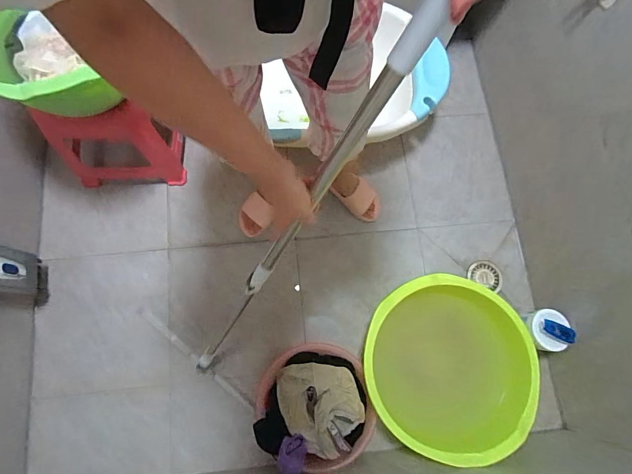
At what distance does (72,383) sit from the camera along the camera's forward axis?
98.4cm

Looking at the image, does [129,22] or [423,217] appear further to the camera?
[423,217]

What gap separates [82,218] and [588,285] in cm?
144.4

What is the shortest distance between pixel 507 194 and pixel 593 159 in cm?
28.9

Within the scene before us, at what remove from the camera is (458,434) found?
3.048 feet

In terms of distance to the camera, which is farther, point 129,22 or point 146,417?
point 146,417

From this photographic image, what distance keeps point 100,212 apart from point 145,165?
0.207 m

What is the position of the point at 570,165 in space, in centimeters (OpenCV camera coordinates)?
(69.4, -19.4, 99.9)

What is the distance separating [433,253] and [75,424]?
45.62 inches

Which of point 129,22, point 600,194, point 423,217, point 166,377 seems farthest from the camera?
point 423,217

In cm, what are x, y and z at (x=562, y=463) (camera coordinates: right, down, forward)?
(66.7, 61.7, 96.6)

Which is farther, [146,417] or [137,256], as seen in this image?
[137,256]

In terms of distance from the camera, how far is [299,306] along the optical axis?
1087 millimetres

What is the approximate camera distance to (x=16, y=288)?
0.887 meters

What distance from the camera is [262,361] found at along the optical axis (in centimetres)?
103.6

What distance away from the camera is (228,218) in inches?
44.76

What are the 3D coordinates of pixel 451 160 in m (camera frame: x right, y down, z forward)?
(0.454, -0.257, 1.216)

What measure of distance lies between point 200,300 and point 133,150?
21.23 inches

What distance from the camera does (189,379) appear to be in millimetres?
1010

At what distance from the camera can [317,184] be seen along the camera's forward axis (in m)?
0.441

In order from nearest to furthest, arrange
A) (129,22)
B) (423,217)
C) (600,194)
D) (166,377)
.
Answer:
(129,22) < (600,194) < (166,377) < (423,217)

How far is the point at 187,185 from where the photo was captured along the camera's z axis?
3.776ft

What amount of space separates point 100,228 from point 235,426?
2.358ft
